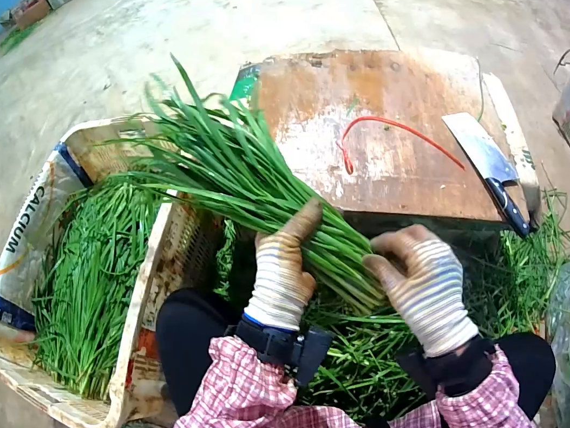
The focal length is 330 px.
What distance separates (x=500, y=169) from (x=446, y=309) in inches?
14.23

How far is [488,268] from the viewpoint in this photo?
676 millimetres

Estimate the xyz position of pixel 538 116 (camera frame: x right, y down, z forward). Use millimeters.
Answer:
(1091, -475, 1112)

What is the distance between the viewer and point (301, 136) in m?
0.588

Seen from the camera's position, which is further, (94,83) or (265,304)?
(94,83)

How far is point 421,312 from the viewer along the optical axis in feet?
0.972

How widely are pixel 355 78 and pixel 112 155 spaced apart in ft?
2.326

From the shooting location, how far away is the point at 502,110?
0.606m

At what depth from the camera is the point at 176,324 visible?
42.7 centimetres

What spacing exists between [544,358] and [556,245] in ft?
2.230

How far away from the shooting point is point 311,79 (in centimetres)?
66.7

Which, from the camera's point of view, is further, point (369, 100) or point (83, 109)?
point (83, 109)

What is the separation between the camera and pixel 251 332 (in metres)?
0.329

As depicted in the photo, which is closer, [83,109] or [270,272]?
[270,272]

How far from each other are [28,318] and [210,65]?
1273 millimetres

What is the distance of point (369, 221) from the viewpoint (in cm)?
68.3

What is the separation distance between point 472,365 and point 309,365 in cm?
18.0

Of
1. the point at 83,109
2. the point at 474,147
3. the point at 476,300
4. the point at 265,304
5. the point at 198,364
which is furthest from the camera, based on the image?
the point at 83,109

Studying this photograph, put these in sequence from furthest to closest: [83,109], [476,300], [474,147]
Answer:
[83,109]
[476,300]
[474,147]

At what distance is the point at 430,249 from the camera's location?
11.80 inches

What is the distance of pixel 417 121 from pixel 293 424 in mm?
574

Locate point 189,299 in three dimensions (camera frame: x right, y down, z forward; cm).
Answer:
(-13.2, 11.4, 43.3)

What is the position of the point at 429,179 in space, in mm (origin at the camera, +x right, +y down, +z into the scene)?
(240, -62, 521)
